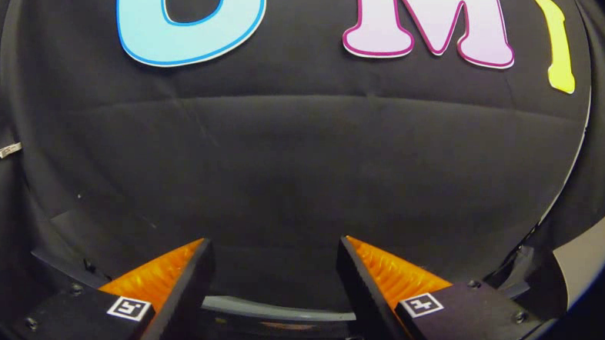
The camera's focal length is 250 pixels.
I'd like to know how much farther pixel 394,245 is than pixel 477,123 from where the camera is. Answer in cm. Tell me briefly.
The extra depth of pixel 394,245 over pixel 477,123 is 15.1 cm.
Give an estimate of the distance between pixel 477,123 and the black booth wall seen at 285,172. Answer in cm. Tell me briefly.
Straight-line distance, pixel 477,123 to the black booth wall seen at 285,172: 37.8 cm.
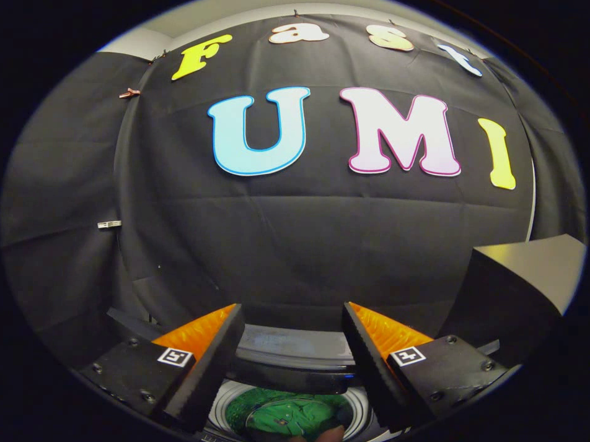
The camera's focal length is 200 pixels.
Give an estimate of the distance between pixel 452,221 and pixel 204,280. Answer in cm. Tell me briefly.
Straight-line distance, pixel 452,221 to pixel 204,280: 84.0 cm.
